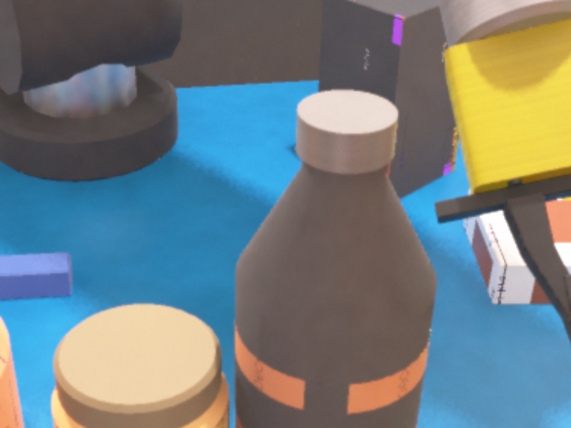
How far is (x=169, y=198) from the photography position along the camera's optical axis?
0.621 metres

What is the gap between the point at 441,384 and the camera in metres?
0.473

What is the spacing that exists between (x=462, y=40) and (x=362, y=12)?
242mm

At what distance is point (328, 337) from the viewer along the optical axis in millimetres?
288

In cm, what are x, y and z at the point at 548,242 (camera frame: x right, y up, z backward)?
(8.8, -1.0, -32.0)

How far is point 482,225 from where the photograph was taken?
0.555m

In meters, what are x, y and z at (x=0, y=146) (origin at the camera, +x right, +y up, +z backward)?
(-0.192, 0.045, -0.639)

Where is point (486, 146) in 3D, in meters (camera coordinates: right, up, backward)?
(0.068, 0.023, -0.325)

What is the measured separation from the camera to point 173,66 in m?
0.924

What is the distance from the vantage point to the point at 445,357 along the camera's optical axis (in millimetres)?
491

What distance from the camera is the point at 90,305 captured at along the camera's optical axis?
1.703 feet

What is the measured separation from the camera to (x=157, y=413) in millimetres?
299

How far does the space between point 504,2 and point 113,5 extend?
0.336 m

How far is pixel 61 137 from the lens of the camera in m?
0.617
